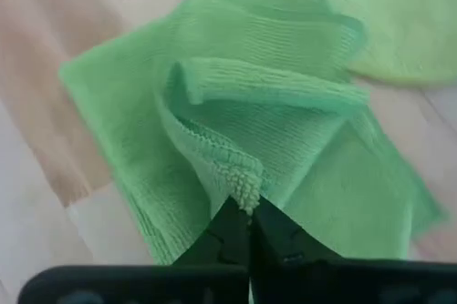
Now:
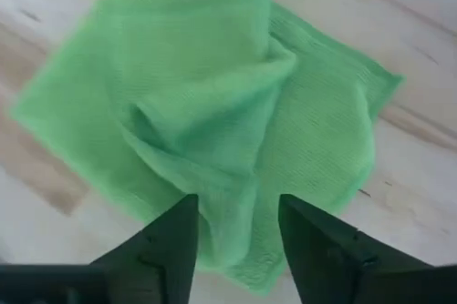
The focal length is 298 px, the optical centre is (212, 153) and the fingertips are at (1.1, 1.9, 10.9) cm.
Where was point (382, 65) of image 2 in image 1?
[430, 191]
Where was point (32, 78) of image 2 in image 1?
[95, 47]
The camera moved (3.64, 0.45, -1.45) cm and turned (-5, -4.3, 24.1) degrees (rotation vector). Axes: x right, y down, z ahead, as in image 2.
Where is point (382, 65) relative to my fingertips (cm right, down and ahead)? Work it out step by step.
Same point in image 1: (430, 191)
Lens distortion: small
With the camera's turn undone = (430, 191) rotated by (5, 4.3, -24.1) degrees = (458, 64)
Shift in x = 458 − 382 = 76 px
Pixels from centre = 458 − 212 = 246 px
Depth = (focal length × move right − pixels from centre × move ahead) / shift = (298 × 3.64 − 246 × (-1.45)) / 76 = (1084.72 − (-356.7)) / 76 = 1441.42 / 76 = 19.0 cm
Right of the camera = (x − centre x) × depth / focal length = (382 − 212) × 19.0 / 298 = 10.8 cm
Down from the camera = (y − centre y) × depth / focal length = (65 − 153) × 19.0 / 298 = -5.6 cm
From the fingertips = (right, down, depth) − fingertips = (10.8, -5.6, 19.0) − (1.1, 1.9, 10.9) = (9.7, -7.5, 8.1) cm
Is that point where the fingertips would close? no
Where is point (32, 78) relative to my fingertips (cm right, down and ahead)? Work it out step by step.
Same point in image 1: (95, 47)
Lens distortion: small
With the camera's turn undone = (95, 47) rotated by (5, 4.3, -24.1) degrees = (79, 74)
Shift in x = 79 − 32 = 47 px
Pixels from centre = 79 − 212 = -133 px
Depth = (focal length × move right − pixels from centre × move ahead) / shift = (298 × 3.64 − (-133) × (-1.45)) / 47 = (1084.72 − 192.85) / 47 = 891.87 / 47 = 19.0 cm
Right of the camera ≈ -11.7 cm
Down from the camera ≈ -4.8 cm
From the fingertips = (right, down, depth) − fingertips = (-11.7, -4.8, 19.0) − (1.1, 1.9, 10.9) = (-12.8, -6.7, 8.1) cm
Is that point where the fingertips would close? no
